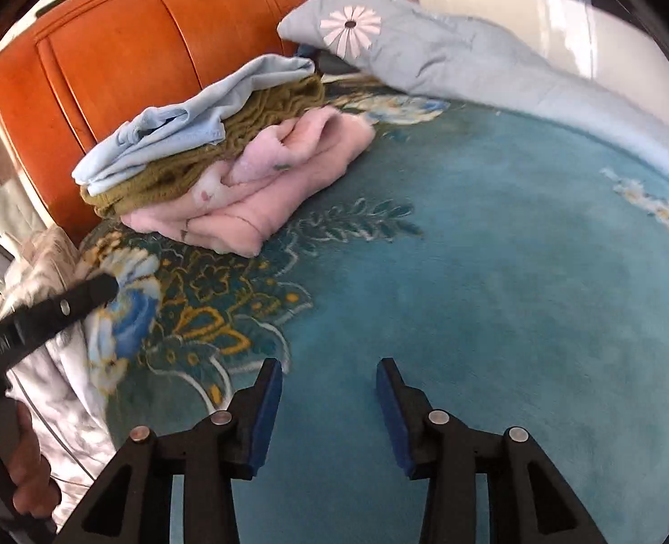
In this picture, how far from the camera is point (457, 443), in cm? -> Somewhere near 6.0 centimeters.
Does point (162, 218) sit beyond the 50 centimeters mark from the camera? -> no
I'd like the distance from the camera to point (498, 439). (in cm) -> Close to 6.3 centimeters.
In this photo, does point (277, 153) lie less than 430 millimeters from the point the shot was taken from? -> yes
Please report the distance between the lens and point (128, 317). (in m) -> It's 0.180 meters away.
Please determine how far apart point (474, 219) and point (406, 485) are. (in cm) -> Straight line: 17.8 centimeters.
